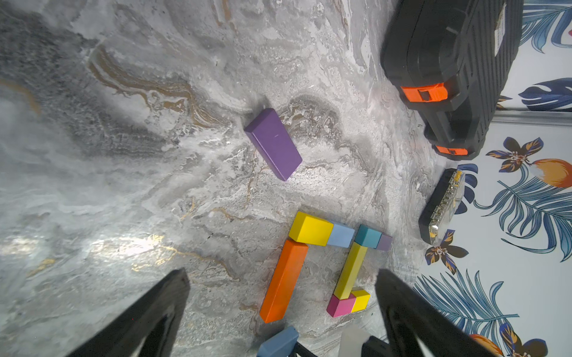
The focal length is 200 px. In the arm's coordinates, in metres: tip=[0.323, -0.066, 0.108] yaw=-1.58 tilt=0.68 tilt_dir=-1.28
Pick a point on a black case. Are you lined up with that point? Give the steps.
Black case: at (439, 39)
Where the gripper would land if lowered vertically: (211, 206)
Gap right in the picture ≈ 0.233 m
Gap up in the picture ≈ 0.139 m
Picture right, in the arm's axes = (cos(yaw), sin(yaw)) = (cos(-1.58), sin(-1.58)) = (-0.009, -1.000)
Picture up, in the arm's axes = (-sin(yaw), cos(yaw)) = (1.000, -0.009)
Move = gap right × picture right + gap up × picture up = 0.233 × (-0.009, -1.000) + 0.139 × (1.000, -0.009) = (0.137, -0.234) m
New position = tip + move = (0.323, -0.066) + (0.137, -0.234) = (0.460, -0.300) m
Length of the move = √(0.137² + (-0.234)²) = 0.271 m
Lined up (within 0.02 m)? 0.271 ≥ 0.02, so no
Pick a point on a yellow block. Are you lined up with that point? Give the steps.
Yellow block: at (310, 231)
Where the gripper would land if lowered vertically: (211, 206)
Gap right in the picture ≈ 0.107 m
Gap up in the picture ≈ -0.056 m
Picture right, in the arm's axes = (cos(yaw), sin(yaw)) = (cos(-1.58), sin(-1.58)) = (-0.009, -1.000)
Picture up, in the arm's axes = (-sin(yaw), cos(yaw)) = (1.000, -0.009)
Move = gap right × picture right + gap up × picture up = 0.107 × (-0.009, -1.000) + (-0.056) × (1.000, -0.009) = (-0.057, -0.106) m
New position = tip + move = (0.323, -0.066) + (-0.057, -0.106) = (0.266, -0.172) m
Length of the move = √((-0.057)² + (-0.106)²) = 0.120 m
Lined up (within 0.02 m)? 0.120 ≥ 0.02, so no
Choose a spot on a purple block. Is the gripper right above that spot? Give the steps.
Purple block: at (267, 133)
Where the gripper would land if lowered vertically: (211, 206)
Gap right in the picture ≈ 0.048 m
Gap up in the picture ≈ 0.056 m
Picture right, in the arm's axes = (cos(yaw), sin(yaw)) = (cos(-1.58), sin(-1.58)) = (-0.009, -1.000)
Picture up, in the arm's axes = (-sin(yaw), cos(yaw)) = (1.000, -0.009)
Move = gap right × picture right + gap up × picture up = 0.048 × (-0.009, -1.000) + 0.056 × (1.000, -0.009) = (0.056, -0.049) m
New position = tip + move = (0.323, -0.066) + (0.056, -0.049) = (0.379, -0.115) m
Length of the move = √(0.056² + (-0.049)²) = 0.074 m
Lined up (within 0.02 m)? 0.074 ≥ 0.02, so no
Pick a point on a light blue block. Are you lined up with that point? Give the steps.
Light blue block: at (278, 345)
Where the gripper would land if lowered vertically: (211, 206)
Gap right in the picture ≈ 0.059 m
Gap up in the picture ≈ -0.187 m
Picture right, in the arm's axes = (cos(yaw), sin(yaw)) = (cos(-1.58), sin(-1.58)) = (-0.009, -1.000)
Picture up, in the arm's axes = (-sin(yaw), cos(yaw)) = (1.000, -0.009)
Move = gap right × picture right + gap up × picture up = 0.059 × (-0.009, -1.000) + (-0.187) × (1.000, -0.009) = (-0.188, -0.057) m
New position = tip + move = (0.323, -0.066) + (-0.188, -0.057) = (0.135, -0.123) m
Length of the move = √((-0.188)² + (-0.057)²) = 0.196 m
Lined up (within 0.02 m)? 0.196 ≥ 0.02, so no
